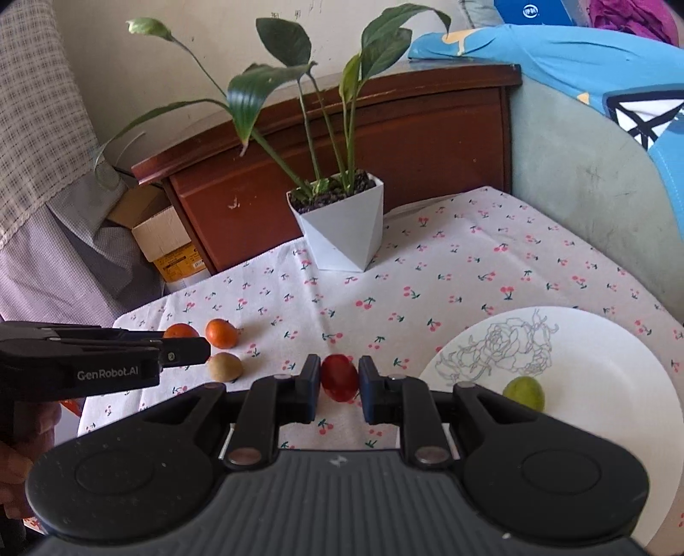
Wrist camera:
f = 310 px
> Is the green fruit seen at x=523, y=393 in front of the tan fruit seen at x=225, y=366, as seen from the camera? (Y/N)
Y.
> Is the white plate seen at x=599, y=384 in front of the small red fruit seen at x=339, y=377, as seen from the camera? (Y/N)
N.
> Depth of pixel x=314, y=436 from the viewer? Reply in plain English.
In this image, the depth of pixel x=314, y=436 is roughly 20.1 centimetres.
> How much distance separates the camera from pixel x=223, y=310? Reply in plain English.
Pixel x=223, y=310 is at a depth of 34.0 centimetres.
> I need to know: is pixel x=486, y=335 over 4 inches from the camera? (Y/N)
Y.
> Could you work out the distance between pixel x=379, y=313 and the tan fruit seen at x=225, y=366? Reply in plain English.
Pixel x=379, y=313 and the tan fruit seen at x=225, y=366 are 14.1 centimetres apart.
